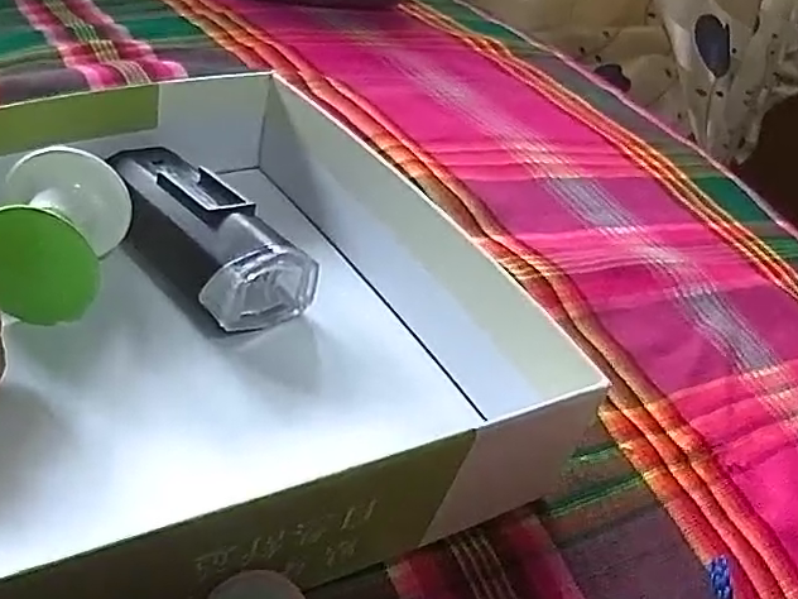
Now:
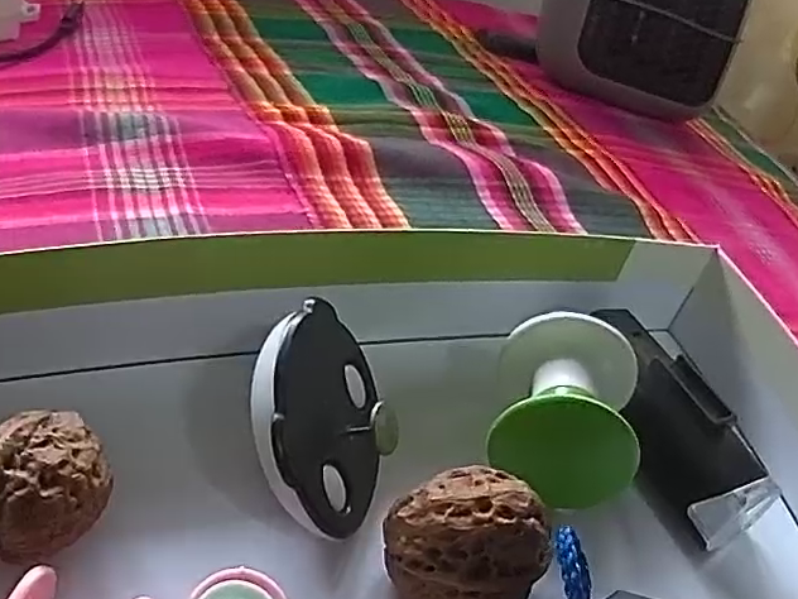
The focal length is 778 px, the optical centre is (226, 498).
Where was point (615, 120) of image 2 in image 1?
[303, 15]
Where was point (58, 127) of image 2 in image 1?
out of view
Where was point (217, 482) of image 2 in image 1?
out of view
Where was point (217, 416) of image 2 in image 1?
out of view
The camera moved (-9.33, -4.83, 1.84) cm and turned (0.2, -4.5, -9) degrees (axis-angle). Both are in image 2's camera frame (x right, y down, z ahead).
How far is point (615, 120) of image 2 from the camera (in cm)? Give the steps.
In image 1: (303, 15)
Lens distortion: too large to triangulate
Depth ≈ 33.2 cm
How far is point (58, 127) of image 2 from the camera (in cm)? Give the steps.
In image 1: out of view, so can't triangulate
Depth ≈ 23.9 cm
